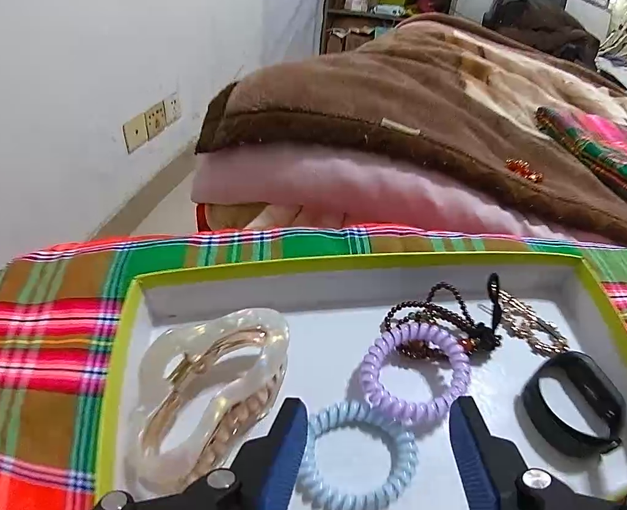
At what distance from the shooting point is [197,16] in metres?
1.011

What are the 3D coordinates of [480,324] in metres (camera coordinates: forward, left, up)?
(0.186, -0.089, -0.036)

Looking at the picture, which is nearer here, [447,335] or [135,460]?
[135,460]

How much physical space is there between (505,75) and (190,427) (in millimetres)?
830

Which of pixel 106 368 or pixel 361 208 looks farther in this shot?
pixel 361 208

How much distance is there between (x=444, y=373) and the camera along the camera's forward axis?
181 mm

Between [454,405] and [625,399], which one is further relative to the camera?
[625,399]

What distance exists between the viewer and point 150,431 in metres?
0.131

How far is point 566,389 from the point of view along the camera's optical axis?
0.553 feet

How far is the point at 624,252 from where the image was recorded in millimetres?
262

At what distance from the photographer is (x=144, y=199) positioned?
1084mm

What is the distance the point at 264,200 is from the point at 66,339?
0.250 m

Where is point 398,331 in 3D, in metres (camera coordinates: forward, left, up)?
(0.182, -0.042, -0.038)

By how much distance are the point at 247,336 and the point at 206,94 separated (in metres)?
1.282

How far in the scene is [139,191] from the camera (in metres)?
1.050

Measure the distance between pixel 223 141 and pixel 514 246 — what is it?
0.991 ft

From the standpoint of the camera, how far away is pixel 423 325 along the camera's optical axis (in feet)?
0.591

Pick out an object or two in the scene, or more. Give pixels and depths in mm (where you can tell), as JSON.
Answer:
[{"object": "purple coil tie", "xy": [416, 372]}, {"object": "black band", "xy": [575, 403]}, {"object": "white wall", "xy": [46, 42]}, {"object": "light blue coil hair tie", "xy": [358, 458]}, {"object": "dark bead bracelet", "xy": [431, 311]}, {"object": "brown blanket", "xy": [443, 121], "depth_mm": 401}]
